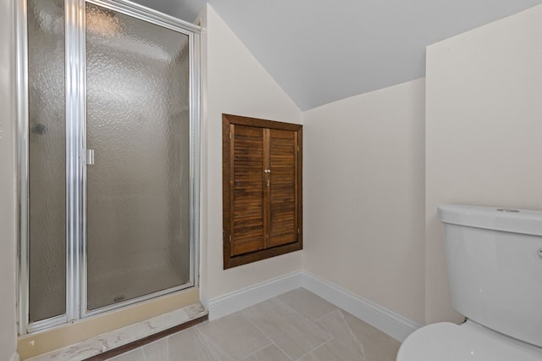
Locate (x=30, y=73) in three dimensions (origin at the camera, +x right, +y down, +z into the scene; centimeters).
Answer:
(-120, -53, 122)

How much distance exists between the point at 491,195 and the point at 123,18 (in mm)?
2104

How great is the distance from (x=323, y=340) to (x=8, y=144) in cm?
191

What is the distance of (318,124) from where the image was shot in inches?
77.7

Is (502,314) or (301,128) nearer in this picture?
(502,314)

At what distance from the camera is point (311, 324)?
63.1 inches

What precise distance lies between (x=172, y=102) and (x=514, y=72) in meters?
1.74

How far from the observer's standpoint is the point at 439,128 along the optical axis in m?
1.19

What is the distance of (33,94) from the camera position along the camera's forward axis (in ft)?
4.05

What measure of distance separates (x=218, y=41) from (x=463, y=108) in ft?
4.89

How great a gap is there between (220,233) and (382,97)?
1.38m

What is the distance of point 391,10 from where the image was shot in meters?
1.16

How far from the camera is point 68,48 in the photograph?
51.0 inches

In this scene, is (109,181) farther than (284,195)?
No

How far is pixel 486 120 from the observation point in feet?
3.43

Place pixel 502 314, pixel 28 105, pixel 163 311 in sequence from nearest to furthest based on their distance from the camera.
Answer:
pixel 502 314 → pixel 28 105 → pixel 163 311

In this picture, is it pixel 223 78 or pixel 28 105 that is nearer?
pixel 28 105

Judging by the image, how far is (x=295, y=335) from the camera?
151 centimetres

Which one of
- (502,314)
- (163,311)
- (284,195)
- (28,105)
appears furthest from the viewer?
(284,195)

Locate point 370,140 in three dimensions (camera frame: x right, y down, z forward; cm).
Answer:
(65, -26, 161)

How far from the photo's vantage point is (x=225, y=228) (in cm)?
170

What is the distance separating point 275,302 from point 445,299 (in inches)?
44.1

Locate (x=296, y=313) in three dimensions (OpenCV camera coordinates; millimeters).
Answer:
(182, 938, 1729)
